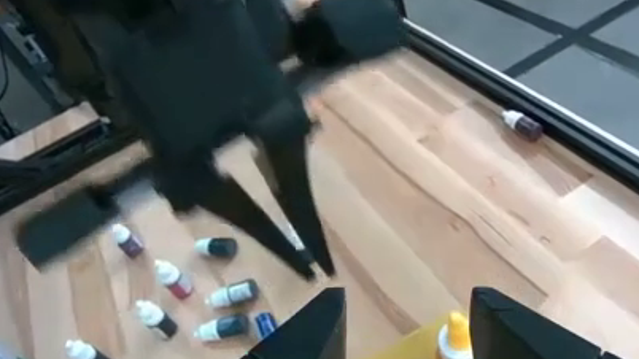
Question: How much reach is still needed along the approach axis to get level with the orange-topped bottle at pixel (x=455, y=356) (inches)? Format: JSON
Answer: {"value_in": 5.9}

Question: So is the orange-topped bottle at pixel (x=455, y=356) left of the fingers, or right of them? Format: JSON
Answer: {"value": "right"}

